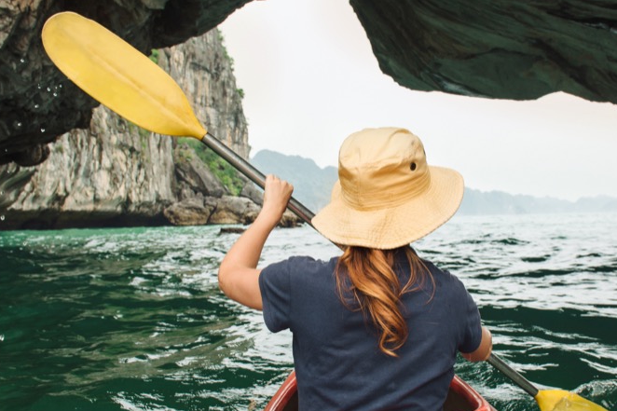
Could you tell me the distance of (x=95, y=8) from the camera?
7.76 m

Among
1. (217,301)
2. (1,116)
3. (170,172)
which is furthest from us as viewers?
(170,172)

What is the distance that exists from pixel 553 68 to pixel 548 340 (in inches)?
273

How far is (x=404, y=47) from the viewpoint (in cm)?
1113

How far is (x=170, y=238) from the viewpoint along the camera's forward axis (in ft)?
66.9

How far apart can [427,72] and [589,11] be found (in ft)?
13.0

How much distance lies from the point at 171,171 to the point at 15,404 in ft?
118

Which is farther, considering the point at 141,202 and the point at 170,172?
the point at 170,172

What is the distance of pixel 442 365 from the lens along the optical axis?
1.59m

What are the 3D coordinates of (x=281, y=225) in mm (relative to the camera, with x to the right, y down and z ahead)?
(-1377, 1044, 30689)

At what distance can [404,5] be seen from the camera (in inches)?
378

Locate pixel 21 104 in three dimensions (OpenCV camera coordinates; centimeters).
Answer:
(-396, -139, 858)

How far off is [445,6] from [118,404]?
7.64 metres

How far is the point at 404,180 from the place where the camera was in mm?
1630

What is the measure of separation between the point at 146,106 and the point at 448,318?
7.60 feet

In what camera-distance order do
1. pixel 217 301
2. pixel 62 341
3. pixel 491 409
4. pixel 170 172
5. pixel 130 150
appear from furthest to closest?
pixel 170 172
pixel 130 150
pixel 217 301
pixel 62 341
pixel 491 409

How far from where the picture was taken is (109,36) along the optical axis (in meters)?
3.49

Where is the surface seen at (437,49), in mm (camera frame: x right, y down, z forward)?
(2320, -2775, 10398)

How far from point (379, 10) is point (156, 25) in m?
3.92

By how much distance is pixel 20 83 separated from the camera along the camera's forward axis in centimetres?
798

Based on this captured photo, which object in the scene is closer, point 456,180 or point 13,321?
point 456,180

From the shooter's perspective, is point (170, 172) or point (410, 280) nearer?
point (410, 280)

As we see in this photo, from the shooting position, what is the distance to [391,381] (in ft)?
5.23
